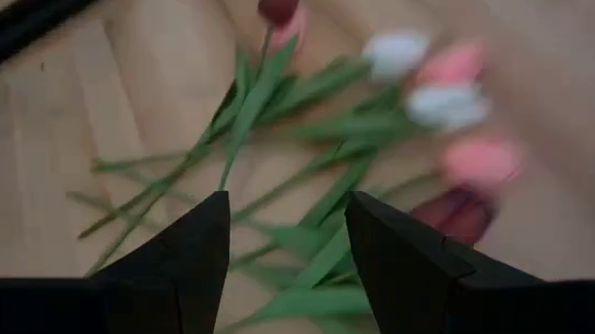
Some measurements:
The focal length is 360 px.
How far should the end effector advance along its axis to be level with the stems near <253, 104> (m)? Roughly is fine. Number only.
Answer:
0.18
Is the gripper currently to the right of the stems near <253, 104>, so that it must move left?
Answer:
yes
